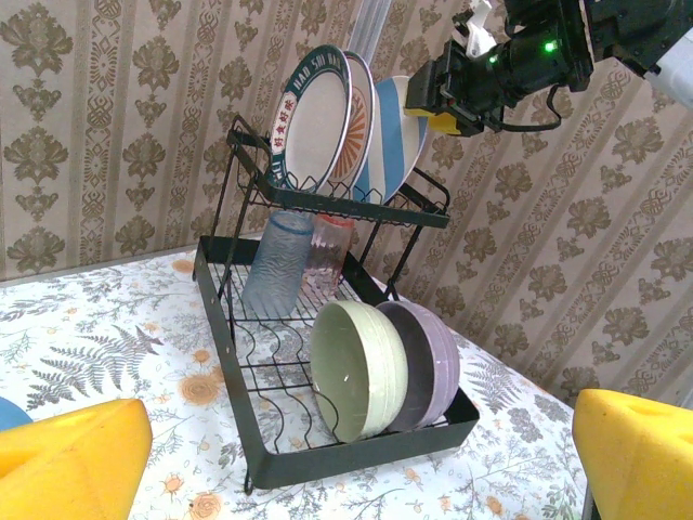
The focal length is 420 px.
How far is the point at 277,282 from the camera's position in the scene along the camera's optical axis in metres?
0.603

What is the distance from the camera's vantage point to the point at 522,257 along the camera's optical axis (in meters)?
0.787

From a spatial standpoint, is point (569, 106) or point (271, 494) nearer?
point (271, 494)

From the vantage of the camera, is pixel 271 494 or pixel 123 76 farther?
pixel 123 76

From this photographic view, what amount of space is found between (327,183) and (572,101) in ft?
1.564

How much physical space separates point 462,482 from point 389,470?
97mm

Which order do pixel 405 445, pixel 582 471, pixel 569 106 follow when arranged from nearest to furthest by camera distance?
pixel 405 445, pixel 582 471, pixel 569 106

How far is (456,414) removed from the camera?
545 millimetres

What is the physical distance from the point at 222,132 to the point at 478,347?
60.8cm

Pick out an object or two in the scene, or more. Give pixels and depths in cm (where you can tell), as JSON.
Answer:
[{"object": "lavender bowl", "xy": [433, 352], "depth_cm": 45.2}, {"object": "ribbed bluish cup", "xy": [276, 265], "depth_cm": 59.2}, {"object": "black wire two-tier dish rack", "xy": [357, 204]}, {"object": "pale green bowl", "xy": [357, 368]}]

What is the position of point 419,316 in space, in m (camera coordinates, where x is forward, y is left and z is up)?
(0.477, -0.078, -0.063)

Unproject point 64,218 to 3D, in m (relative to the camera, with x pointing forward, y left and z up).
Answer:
(0.586, 0.401, 0.059)

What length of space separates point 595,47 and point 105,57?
1.798ft

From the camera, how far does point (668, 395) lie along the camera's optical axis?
2.290ft

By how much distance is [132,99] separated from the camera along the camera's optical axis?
578mm

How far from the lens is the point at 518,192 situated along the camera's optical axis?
0.769 meters

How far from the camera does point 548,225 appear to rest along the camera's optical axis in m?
0.752

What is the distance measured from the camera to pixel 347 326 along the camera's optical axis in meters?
0.504
